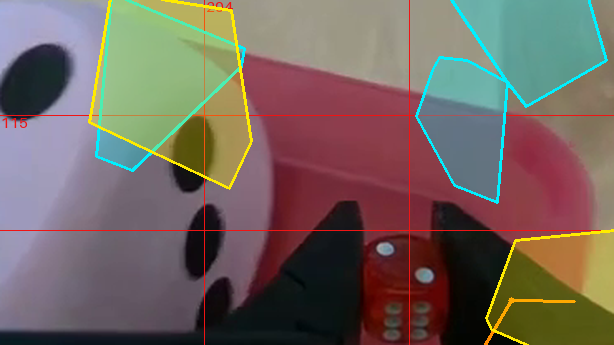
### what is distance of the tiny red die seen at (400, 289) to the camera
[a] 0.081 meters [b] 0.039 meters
a

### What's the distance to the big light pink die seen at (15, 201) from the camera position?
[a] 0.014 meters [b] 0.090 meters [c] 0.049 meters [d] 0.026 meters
b

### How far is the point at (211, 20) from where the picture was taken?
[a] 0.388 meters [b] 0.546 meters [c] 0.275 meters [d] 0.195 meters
d

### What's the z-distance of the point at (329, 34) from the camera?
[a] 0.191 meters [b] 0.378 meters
a

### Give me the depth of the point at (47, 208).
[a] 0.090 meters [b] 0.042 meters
a

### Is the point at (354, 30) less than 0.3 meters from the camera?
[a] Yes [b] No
a

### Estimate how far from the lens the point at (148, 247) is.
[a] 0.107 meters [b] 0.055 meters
a

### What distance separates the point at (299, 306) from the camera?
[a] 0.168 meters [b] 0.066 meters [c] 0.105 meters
b

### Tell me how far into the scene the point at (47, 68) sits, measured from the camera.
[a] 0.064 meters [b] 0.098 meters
b

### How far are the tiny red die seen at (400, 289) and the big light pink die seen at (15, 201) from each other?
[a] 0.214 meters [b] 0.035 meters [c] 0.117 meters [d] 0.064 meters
d

